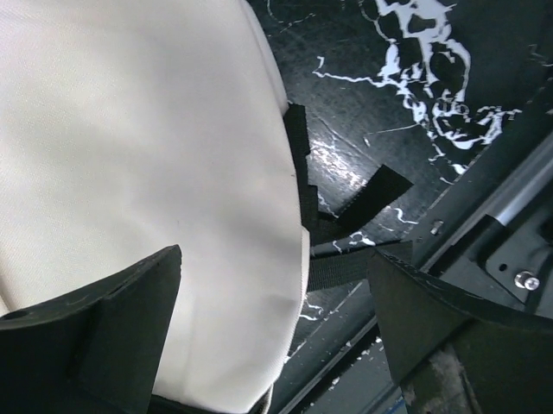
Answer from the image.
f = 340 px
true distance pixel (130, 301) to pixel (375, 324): 21.3 cm
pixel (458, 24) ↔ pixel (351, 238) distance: 14.7 cm
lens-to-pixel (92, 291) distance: 9.2 cm
